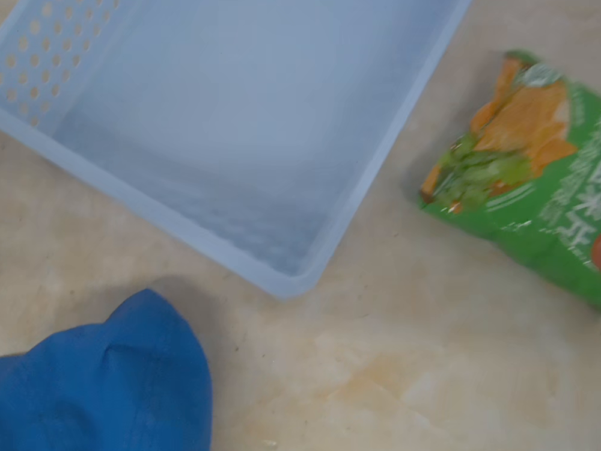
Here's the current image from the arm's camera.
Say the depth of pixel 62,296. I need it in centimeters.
26.2 centimeters
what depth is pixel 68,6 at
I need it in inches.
10.7 inches
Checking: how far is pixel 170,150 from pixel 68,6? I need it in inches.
4.6 inches
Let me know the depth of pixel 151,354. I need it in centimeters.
20.4 centimeters
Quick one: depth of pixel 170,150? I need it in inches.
11.9 inches
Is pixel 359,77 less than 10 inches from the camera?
no
